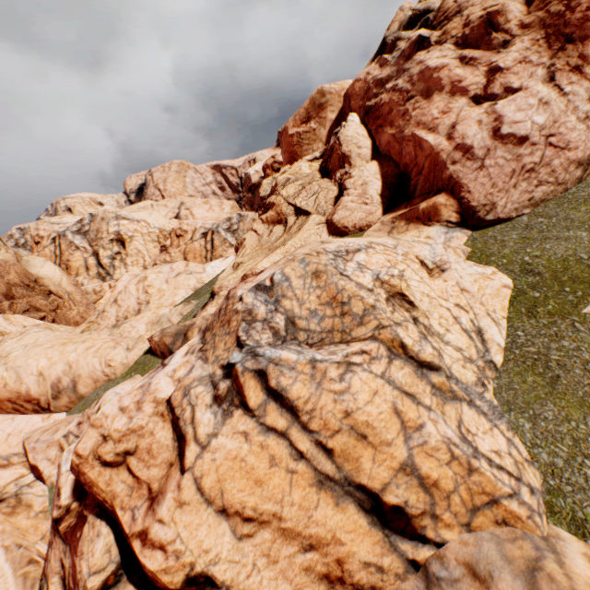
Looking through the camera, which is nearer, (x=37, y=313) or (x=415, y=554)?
(x=415, y=554)

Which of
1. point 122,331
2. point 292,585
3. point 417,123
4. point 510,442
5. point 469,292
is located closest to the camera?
point 292,585

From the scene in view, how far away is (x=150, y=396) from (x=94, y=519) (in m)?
2.23

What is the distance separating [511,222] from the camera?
247 inches

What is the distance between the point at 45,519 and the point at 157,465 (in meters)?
4.92

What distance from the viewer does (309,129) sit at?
500 inches

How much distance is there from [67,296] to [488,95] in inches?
1101

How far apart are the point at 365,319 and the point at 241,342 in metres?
1.72

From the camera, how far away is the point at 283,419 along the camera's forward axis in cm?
359

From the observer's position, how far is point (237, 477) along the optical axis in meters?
3.47

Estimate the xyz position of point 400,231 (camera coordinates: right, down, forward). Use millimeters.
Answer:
(2706, -1619, 7562)

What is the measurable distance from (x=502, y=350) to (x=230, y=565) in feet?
15.9

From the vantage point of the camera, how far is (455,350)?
441cm

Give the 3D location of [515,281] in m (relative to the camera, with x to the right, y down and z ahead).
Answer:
(4.04, -0.24, 5.40)

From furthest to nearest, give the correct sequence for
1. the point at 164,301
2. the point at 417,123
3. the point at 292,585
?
the point at 164,301 > the point at 417,123 > the point at 292,585

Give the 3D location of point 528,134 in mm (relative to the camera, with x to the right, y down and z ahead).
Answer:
(4930, -3393, 6223)

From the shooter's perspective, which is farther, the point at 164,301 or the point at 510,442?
the point at 164,301

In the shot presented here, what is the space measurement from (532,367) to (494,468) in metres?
1.87

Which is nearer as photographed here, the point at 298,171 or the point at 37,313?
the point at 298,171

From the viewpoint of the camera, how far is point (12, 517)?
6203 mm

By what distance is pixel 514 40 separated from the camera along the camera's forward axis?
22.5 ft

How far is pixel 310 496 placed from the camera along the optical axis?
3.43 m

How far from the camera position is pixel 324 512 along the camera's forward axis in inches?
134
